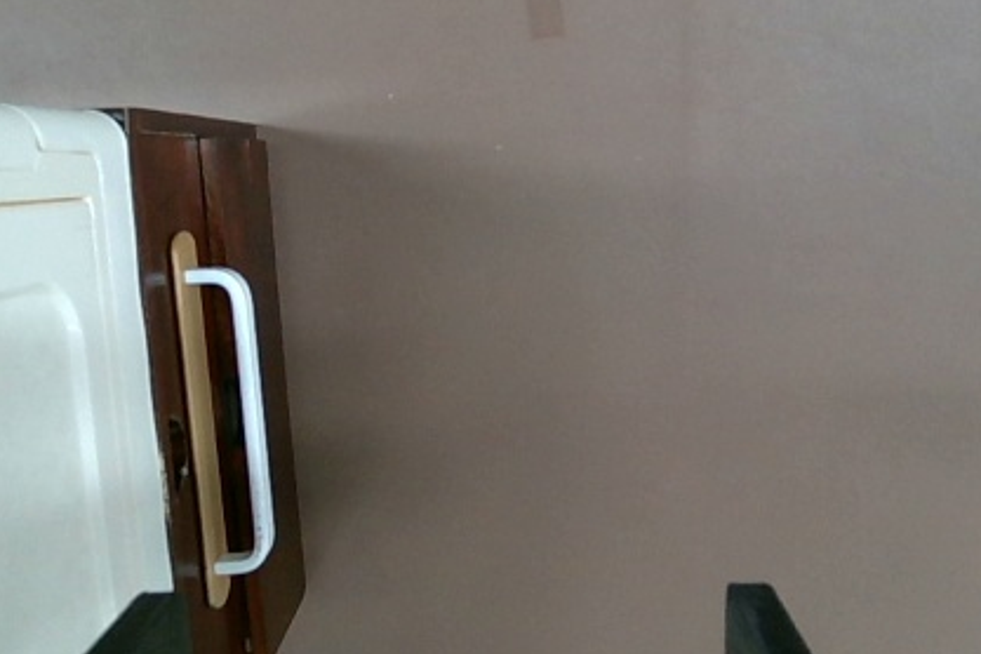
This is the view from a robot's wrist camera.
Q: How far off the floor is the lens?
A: The camera is at 63.0 cm.
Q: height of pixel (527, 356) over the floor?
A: It's 0.0 cm up.
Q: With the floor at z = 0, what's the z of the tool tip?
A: The tips are 47.5 cm up.
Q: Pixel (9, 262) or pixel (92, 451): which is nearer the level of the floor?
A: It's pixel (92, 451).
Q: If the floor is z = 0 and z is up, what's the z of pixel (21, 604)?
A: It's 32.9 cm up.
